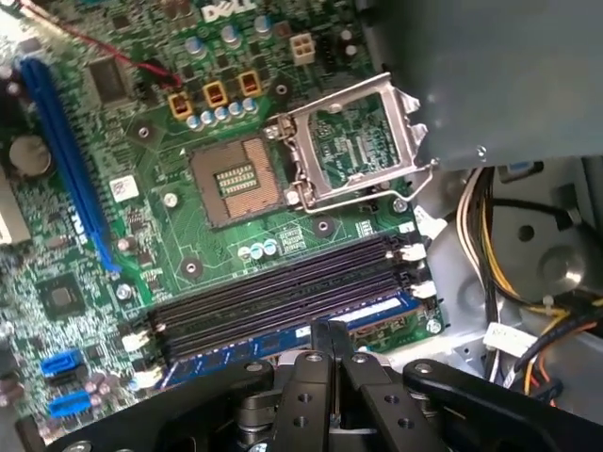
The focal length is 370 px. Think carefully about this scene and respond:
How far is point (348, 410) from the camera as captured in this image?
0.109 m

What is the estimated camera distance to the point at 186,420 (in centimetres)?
8.9

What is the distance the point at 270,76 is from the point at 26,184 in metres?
0.140

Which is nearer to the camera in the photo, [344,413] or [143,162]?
[344,413]

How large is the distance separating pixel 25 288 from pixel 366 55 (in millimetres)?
221

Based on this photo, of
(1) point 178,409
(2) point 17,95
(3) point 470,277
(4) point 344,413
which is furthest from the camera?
(3) point 470,277

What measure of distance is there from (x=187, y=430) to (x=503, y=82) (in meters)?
0.131

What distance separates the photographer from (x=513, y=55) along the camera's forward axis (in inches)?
4.11

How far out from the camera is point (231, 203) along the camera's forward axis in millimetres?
198

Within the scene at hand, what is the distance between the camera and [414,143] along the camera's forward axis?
0.174m

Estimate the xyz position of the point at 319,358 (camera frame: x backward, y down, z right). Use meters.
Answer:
(-0.120, 0.041, 0.006)

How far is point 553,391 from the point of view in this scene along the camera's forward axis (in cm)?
19.6

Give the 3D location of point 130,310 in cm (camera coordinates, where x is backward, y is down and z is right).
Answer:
(-20.4, 4.4, -9.5)

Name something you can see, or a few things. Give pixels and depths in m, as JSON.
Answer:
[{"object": "open CPU socket", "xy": [234, 182], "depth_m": 0.198}, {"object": "motherboard", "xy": [142, 217], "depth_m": 0.198}, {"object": "white latches", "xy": [415, 252], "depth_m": 0.188}]

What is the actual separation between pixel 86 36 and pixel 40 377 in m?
0.185

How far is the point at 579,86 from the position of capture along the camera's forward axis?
8.6 centimetres

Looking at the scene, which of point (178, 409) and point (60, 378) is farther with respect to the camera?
point (60, 378)

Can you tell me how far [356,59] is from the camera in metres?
0.193
